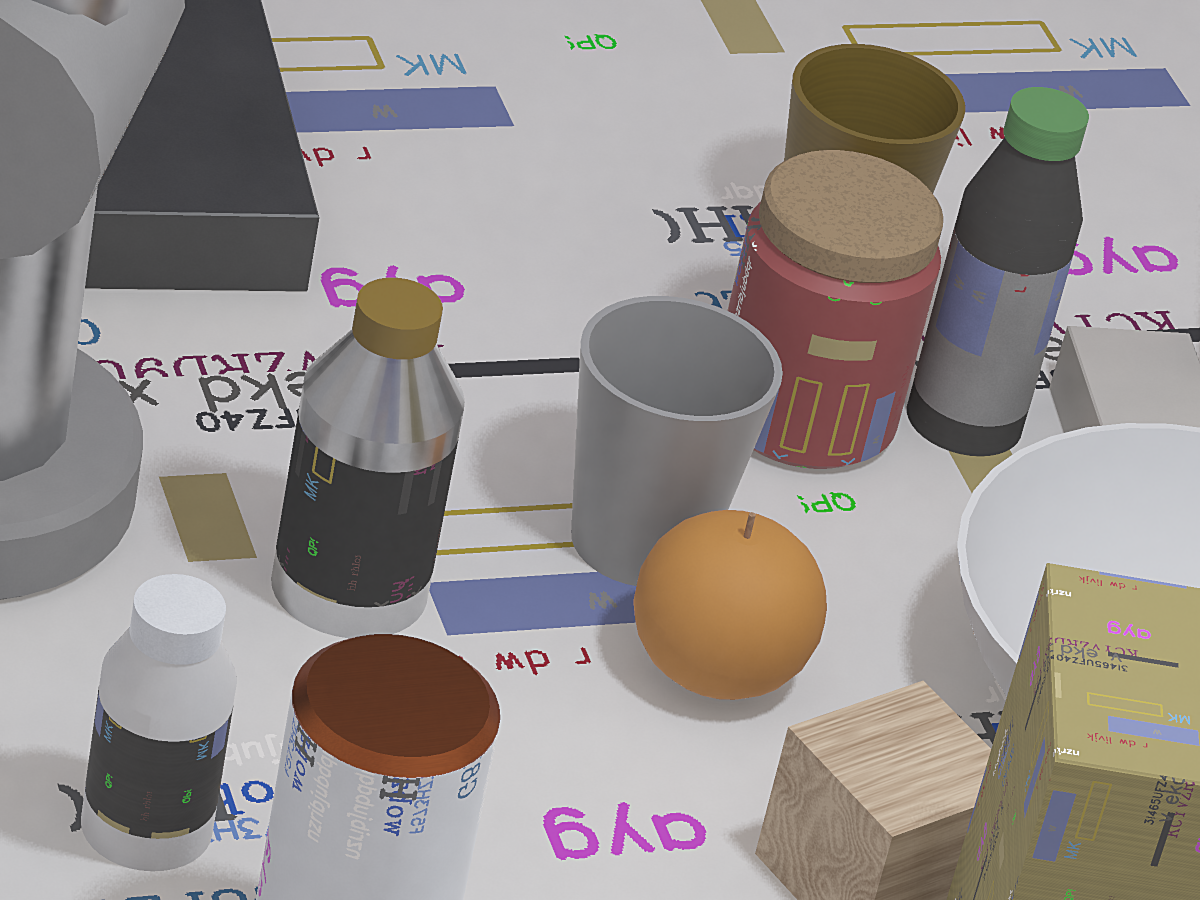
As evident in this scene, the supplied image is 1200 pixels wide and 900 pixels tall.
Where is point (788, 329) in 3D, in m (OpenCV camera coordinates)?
(0.071, -0.045, 1.729)

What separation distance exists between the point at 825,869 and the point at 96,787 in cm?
24.8

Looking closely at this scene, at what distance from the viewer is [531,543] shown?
170.6 centimetres

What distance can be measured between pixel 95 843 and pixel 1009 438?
0.441m

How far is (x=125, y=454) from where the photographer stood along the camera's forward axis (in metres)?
1.650

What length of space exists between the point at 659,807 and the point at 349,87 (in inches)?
17.41

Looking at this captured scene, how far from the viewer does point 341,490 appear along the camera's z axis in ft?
5.272

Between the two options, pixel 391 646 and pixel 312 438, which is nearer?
pixel 391 646

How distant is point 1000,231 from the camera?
1734mm

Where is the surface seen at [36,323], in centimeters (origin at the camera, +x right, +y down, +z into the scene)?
(-19.5, -4.4, 159.0)

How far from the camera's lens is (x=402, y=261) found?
183.3 centimetres

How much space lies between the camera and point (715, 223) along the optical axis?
6.206 feet

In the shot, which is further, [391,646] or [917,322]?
[917,322]

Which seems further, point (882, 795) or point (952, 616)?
point (952, 616)

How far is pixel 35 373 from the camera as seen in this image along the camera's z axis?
1605 millimetres

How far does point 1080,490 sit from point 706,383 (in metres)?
0.146

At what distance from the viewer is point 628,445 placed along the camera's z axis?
1651 millimetres
